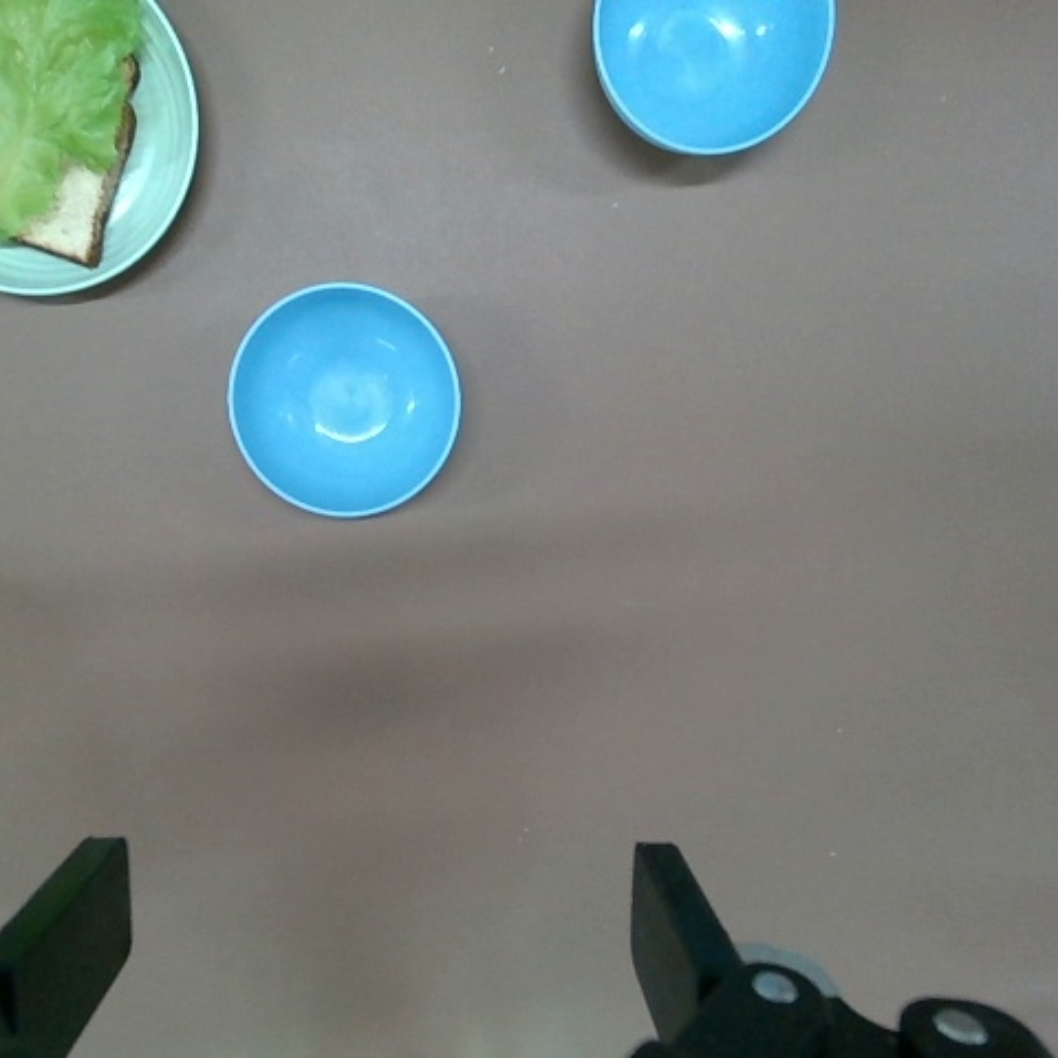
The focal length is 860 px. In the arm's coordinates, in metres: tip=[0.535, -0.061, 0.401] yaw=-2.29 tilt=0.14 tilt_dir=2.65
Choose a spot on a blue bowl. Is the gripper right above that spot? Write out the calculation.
Blue bowl: pixel (347, 391)
Where the gripper would land: (401, 494)
Gap right in the image ≈ -0.033 m
Gap up in the image ≈ 0.068 m
Image right, in the arm's axes = (cos(yaw), sin(yaw)) = (cos(-2.29), sin(-2.29)) = (-0.659, -0.752)
Image up, in the arm's axes = (-sin(yaw), cos(yaw)) = (0.752, -0.659)
Move = gap right × image right + gap up × image up = -0.033 × (-0.659, -0.752) + 0.068 × (0.752, -0.659) = (0.073, -0.020) m
New position = tip + move = (0.535, -0.061) + (0.073, -0.020) = (0.608, -0.081) m
Length of the move = √(0.073² + (-0.020)²) = 0.076 m
Lined up (within 0.02 m)? 0.076 ≥ 0.02, so no
